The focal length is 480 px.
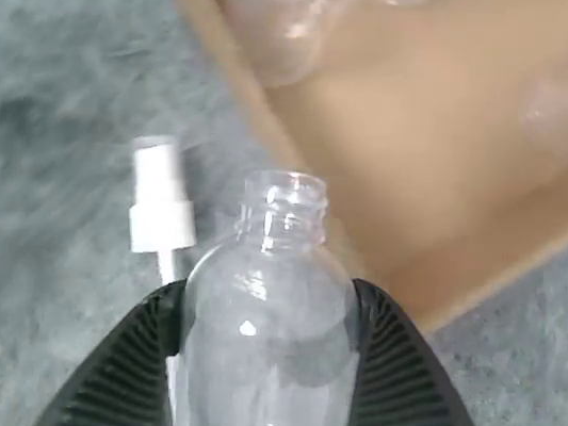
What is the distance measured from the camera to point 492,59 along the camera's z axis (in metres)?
0.206

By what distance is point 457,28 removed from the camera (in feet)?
0.671

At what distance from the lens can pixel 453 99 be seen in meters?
0.204

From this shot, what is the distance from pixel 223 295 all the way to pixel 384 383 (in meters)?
0.045

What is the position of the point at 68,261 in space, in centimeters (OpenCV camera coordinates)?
(-8.3, 1.9, 18.8)

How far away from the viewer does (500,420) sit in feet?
0.682

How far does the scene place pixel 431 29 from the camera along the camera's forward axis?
0.203 m

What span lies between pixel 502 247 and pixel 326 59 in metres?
0.101

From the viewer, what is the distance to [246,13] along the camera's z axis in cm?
19.0

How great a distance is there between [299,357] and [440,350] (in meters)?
0.110

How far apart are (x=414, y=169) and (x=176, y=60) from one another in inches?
4.19

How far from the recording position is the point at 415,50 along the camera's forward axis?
203mm

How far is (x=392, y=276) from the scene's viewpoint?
0.199 metres

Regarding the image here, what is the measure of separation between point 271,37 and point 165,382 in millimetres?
141

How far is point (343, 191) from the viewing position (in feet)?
0.654

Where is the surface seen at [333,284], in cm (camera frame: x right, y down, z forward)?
(1.3, 1.9, 12.3)

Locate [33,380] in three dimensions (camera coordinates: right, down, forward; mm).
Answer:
(-97, 65, 187)

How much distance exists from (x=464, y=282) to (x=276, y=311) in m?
0.076

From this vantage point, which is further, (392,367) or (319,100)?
(319,100)
